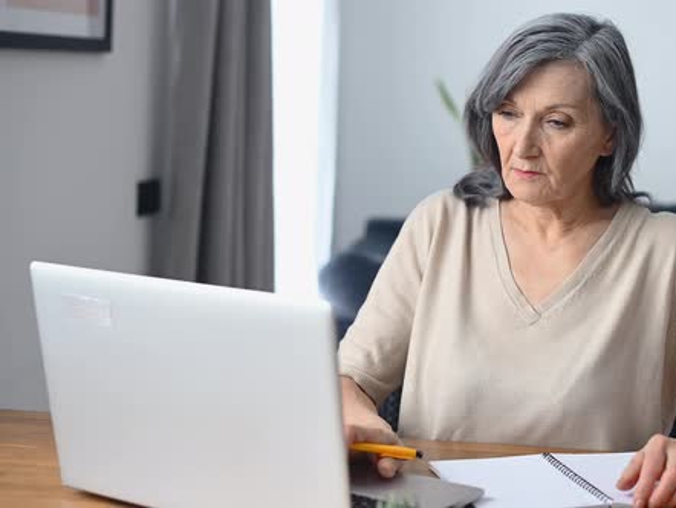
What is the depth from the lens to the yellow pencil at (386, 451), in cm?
165.1
